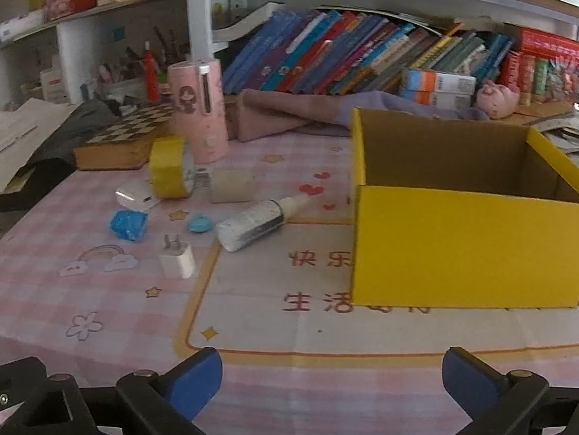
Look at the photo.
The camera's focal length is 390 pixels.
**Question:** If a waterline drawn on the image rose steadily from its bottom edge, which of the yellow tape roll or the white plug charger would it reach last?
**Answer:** the yellow tape roll

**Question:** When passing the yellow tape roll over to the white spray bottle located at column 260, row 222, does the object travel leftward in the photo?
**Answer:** no

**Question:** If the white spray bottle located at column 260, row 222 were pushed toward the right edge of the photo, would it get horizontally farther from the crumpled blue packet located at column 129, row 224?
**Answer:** yes

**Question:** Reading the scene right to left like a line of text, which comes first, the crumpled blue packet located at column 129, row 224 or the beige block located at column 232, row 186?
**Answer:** the beige block

